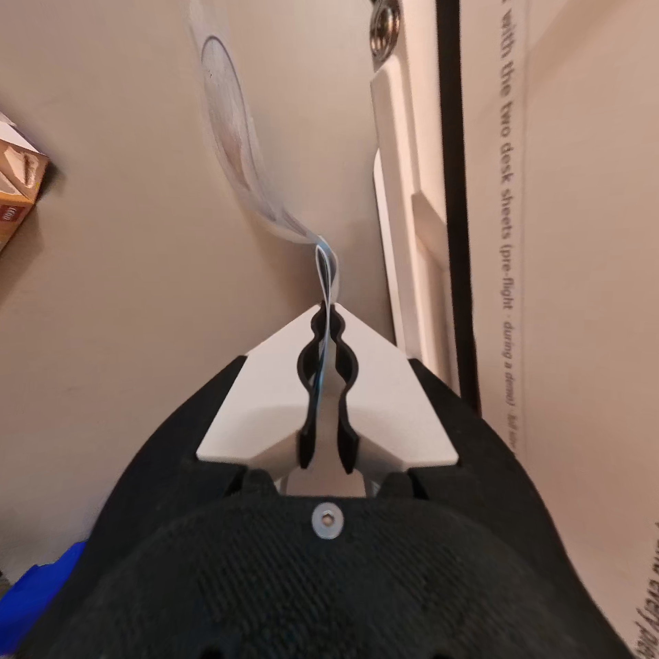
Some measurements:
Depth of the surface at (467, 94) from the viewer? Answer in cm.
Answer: Roughly 6.3 cm
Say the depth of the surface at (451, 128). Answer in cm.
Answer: Roughly 7.2 cm
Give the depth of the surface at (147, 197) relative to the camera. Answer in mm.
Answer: Roughly 213 mm
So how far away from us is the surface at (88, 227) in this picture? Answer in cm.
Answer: Roughly 21.9 cm
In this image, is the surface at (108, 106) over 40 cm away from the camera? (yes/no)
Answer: No
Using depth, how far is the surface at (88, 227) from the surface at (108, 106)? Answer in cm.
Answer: Roughly 8.8 cm
